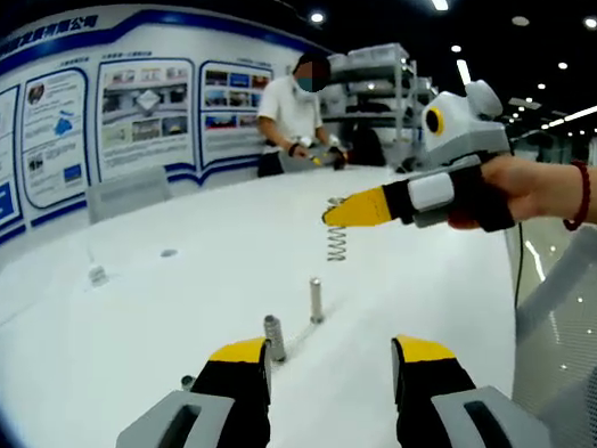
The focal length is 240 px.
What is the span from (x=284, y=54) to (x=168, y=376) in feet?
10.837

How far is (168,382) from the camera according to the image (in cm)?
18.2

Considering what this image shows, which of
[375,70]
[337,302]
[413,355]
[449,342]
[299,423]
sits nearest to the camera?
[413,355]

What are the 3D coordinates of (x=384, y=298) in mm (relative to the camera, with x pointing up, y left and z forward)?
(-102, -116, 305)

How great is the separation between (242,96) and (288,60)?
2.984 ft

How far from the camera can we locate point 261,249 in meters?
0.476

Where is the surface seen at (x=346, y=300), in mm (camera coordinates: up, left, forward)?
(-103, -63, 308)

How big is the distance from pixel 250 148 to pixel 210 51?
1208 mm

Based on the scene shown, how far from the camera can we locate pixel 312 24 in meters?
2.655

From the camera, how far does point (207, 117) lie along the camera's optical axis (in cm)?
211.8

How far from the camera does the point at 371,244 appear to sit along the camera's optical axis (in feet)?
1.537

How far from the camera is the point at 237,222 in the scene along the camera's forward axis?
2.105 ft

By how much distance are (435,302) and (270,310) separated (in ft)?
0.732

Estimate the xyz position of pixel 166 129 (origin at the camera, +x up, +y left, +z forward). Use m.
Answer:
(0.844, 1.215, 1.839)

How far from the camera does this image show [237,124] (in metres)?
2.396

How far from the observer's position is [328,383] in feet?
0.618

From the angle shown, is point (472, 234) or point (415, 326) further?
point (472, 234)

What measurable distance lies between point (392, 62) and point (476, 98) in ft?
7.870

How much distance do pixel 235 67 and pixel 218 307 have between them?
2.625 meters

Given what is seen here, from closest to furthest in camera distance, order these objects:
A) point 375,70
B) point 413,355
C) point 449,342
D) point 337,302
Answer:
1. point 413,355
2. point 449,342
3. point 337,302
4. point 375,70

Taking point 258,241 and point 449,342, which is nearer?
point 449,342

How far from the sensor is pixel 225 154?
93.89 inches

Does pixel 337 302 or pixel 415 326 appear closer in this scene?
pixel 415 326
